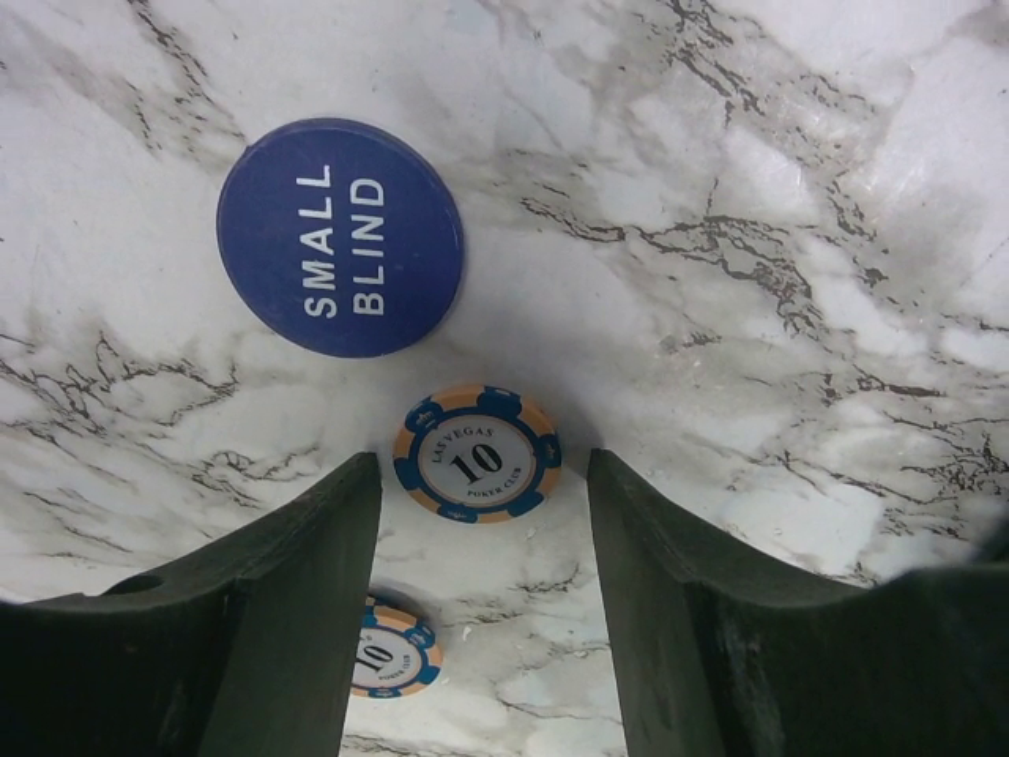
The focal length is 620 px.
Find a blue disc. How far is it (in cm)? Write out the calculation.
Location: (341, 227)
Edges: (218, 238), (462, 238)
Size in pixels = 462 − 218 = 244 px
True size ≈ 4.8 cm
Depth = focal length × true size / size in pixels = 620 × 4.8 / 244 = 12.2 cm
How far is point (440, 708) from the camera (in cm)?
20.8
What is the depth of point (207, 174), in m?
0.116
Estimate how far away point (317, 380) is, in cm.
14.0
